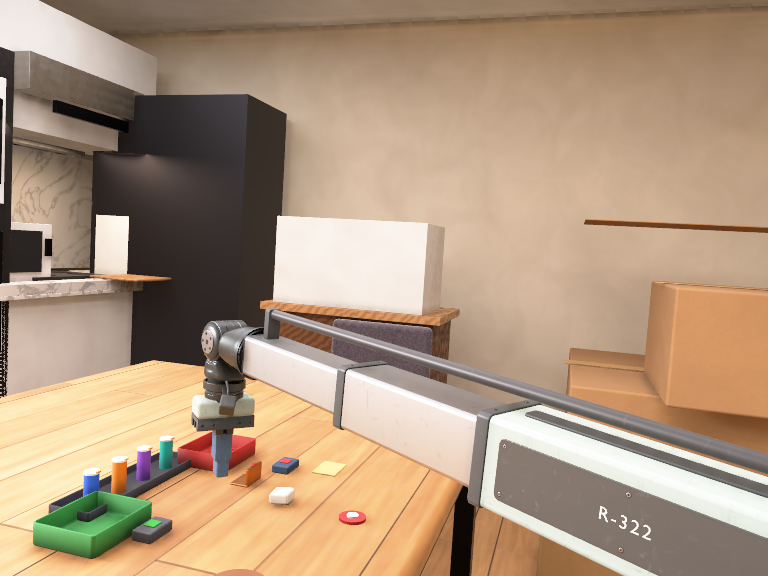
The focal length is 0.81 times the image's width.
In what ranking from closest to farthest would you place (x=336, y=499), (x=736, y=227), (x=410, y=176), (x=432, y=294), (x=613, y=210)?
1. (x=336, y=499)
2. (x=736, y=227)
3. (x=432, y=294)
4. (x=613, y=210)
5. (x=410, y=176)

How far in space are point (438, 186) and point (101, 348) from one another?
242.9cm

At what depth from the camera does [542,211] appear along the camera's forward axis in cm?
404.2

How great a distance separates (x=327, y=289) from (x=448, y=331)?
0.75m

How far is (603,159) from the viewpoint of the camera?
154.43 inches

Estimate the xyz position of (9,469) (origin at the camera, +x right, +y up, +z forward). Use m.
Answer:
(-0.704, -0.341, 1.175)

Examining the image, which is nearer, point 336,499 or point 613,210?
point 336,499

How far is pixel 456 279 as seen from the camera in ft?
13.85

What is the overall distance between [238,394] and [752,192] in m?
3.67

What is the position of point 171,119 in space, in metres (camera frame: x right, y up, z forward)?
(-1.385, 1.098, 4.074)

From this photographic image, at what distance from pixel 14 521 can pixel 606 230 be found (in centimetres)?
363.6

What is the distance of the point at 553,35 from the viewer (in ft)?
13.04

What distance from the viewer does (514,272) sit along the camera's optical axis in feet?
13.49

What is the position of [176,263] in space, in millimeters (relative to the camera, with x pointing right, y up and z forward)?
(-1365, 161, 4113)

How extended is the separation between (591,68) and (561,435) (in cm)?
385.1

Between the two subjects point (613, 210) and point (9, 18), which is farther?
point (613, 210)

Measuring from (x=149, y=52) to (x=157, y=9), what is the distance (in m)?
0.59

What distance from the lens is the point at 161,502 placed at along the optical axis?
1.07 m

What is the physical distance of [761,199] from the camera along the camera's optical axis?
368.4 cm

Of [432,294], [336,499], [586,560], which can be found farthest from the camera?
[432,294]

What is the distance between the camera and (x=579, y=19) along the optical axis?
154.54 inches

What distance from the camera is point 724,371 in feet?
7.28

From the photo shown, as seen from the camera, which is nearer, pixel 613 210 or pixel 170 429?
pixel 170 429
